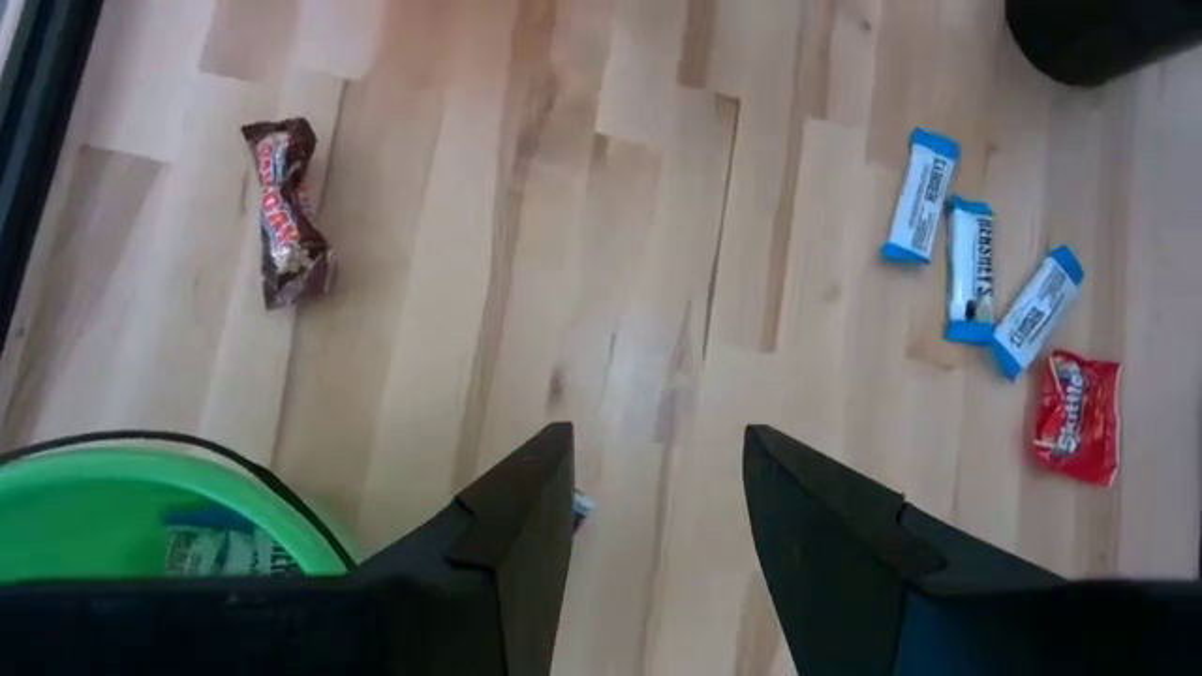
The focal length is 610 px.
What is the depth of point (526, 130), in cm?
35.5
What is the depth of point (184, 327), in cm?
31.5
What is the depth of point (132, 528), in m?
0.273
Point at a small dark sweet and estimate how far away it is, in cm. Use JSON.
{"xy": [297, 254], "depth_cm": 30.5}
